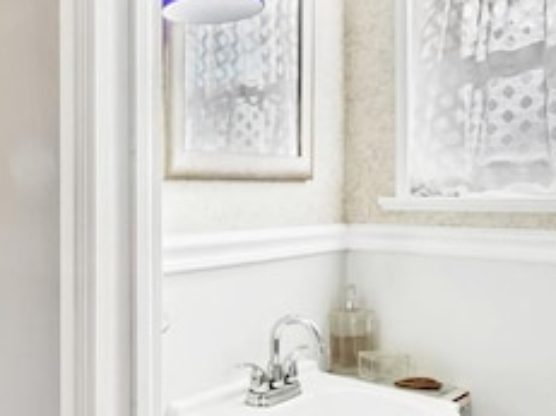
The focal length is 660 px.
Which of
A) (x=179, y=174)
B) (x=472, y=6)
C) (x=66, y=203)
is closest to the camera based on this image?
(x=66, y=203)

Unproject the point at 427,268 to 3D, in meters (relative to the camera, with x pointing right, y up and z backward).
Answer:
(0.38, -0.16, -1.97)

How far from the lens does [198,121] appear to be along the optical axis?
153cm

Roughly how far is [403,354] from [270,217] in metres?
0.55

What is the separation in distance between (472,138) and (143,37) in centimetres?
138

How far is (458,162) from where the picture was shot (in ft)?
6.39

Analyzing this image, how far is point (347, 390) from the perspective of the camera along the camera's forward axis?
172 cm

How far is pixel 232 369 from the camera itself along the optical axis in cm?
163

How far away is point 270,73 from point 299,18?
8.0 inches

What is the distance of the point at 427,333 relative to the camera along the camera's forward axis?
1.97m

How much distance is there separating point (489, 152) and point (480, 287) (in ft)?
1.16

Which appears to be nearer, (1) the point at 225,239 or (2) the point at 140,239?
(2) the point at 140,239

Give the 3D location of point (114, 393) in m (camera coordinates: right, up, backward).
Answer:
(-0.17, -0.20, -0.68)

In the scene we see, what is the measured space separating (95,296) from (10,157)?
0.20 meters

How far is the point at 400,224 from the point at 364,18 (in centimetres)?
61

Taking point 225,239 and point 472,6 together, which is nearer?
point 225,239

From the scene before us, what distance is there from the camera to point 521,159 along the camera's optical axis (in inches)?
73.7

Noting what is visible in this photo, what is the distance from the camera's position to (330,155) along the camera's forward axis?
6.62 feet

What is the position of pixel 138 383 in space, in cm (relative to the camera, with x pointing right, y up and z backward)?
(-15, -19, -70)

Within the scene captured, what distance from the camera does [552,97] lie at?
5.98ft

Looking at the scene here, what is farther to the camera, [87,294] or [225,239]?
[225,239]

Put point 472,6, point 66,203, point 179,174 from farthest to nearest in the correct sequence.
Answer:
point 472,6
point 179,174
point 66,203

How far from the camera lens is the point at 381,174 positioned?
203 cm
